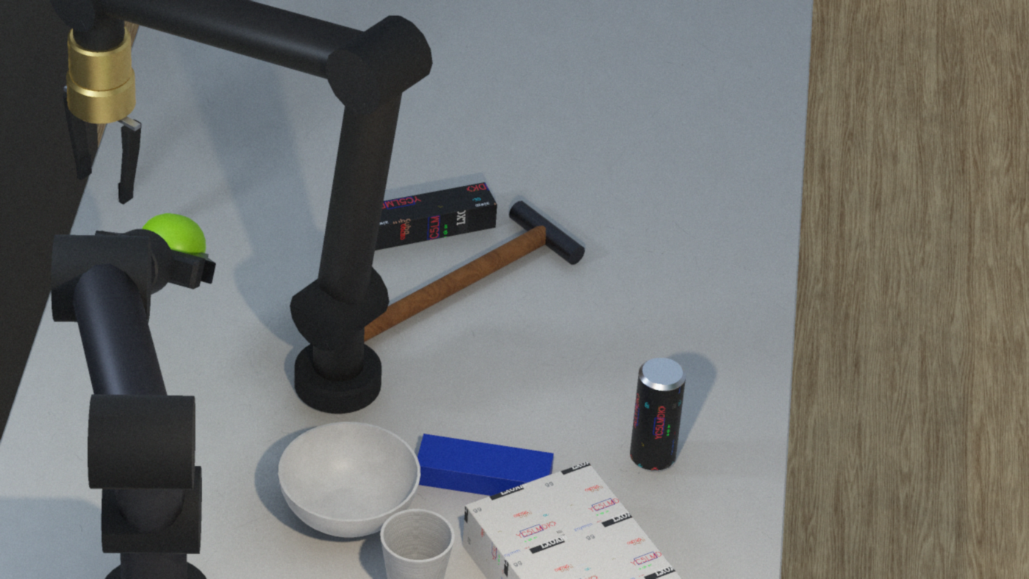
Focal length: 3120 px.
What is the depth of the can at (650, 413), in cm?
352.7
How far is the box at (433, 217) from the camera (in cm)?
378.4
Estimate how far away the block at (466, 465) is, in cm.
352.3
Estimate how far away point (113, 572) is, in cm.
333.2
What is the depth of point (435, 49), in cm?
412.1
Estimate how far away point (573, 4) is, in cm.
421.5
